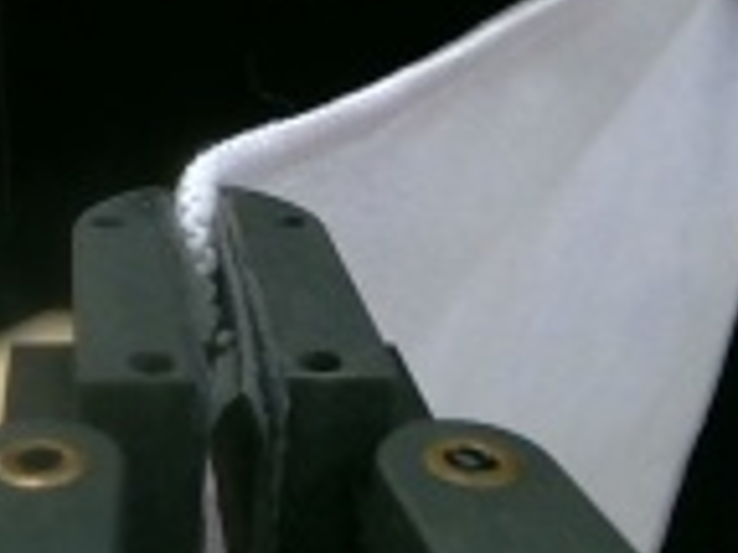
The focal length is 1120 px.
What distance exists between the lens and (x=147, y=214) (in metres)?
0.110

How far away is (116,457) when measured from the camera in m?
0.069

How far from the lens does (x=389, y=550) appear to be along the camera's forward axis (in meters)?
0.071

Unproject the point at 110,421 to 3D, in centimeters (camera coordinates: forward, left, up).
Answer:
(7.7, 1.8, -1.0)

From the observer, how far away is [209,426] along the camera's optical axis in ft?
0.270

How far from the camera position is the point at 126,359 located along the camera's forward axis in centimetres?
7.9

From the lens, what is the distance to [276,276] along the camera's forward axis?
9.4 cm

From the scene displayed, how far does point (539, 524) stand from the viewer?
0.225ft

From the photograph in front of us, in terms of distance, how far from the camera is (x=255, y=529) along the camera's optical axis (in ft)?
0.278

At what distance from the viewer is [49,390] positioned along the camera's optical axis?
8.5 cm
